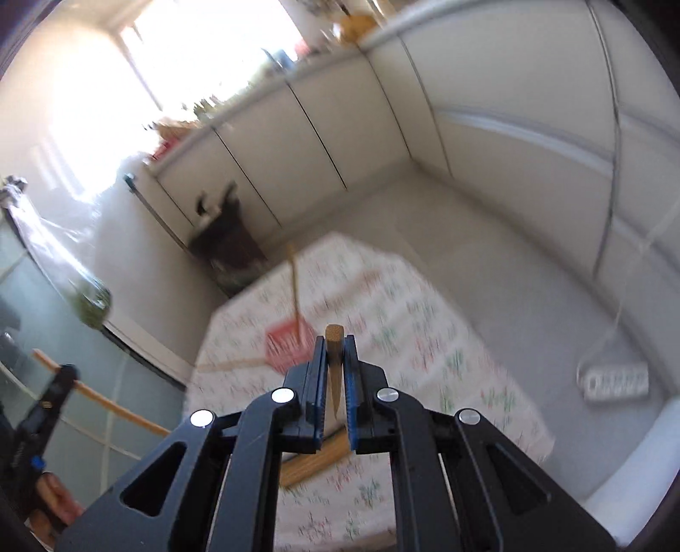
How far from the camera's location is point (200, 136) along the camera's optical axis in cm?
98.0

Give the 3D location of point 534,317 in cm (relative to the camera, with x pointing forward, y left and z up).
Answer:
(54.3, -52.4, -9.6)

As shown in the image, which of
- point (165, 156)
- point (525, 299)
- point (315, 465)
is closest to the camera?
point (315, 465)

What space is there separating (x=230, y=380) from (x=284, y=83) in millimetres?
1196

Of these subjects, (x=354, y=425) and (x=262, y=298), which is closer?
(x=354, y=425)

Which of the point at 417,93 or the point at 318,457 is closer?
the point at 318,457

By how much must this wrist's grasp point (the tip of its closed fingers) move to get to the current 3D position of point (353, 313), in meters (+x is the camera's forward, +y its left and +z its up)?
(0.365, -0.033, -0.025)

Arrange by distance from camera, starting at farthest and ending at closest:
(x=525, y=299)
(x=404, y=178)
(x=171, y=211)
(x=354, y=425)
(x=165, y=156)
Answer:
(x=404, y=178)
(x=171, y=211)
(x=165, y=156)
(x=525, y=299)
(x=354, y=425)

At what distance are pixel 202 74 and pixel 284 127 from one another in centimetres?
94.0

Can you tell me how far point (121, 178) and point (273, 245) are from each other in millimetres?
910

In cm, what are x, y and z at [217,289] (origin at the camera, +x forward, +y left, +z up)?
(121.6, 58.9, -4.4)

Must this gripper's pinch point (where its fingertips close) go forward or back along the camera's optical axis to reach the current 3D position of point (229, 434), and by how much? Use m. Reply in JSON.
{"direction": "back", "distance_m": 0.069}

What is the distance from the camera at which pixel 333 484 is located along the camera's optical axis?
0.936 ft

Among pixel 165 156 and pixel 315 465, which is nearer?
pixel 315 465

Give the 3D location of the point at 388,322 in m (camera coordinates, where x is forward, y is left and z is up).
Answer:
(0.444, -0.090, -0.072)

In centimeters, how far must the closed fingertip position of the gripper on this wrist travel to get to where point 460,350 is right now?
28.9

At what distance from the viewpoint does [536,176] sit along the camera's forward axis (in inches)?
19.35

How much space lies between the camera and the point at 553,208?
1.584 feet

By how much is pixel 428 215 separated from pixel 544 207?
546 mm

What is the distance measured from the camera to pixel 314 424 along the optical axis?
0.067 meters

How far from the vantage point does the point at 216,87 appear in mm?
1252

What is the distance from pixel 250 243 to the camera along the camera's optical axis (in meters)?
1.200

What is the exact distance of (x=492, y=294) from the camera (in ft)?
2.152

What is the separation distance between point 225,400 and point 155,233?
0.831m

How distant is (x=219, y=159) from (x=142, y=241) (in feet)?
1.786

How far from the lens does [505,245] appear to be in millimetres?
736

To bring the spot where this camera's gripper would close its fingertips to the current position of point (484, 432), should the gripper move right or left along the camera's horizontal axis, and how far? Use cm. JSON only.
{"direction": "right", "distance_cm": 4.1}
